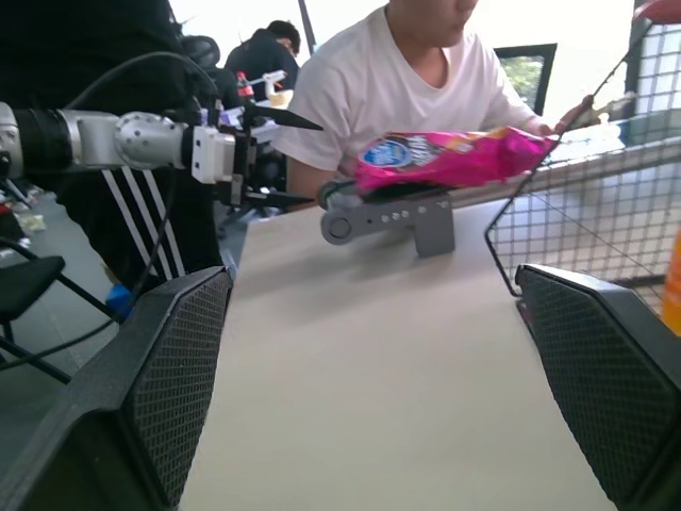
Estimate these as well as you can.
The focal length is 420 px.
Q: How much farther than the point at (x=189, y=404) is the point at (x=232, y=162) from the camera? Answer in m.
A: 0.340
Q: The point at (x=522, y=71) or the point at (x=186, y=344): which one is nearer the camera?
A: point at (x=186, y=344)
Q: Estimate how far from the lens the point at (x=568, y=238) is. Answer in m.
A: 0.431
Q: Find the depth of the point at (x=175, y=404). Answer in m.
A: 0.068
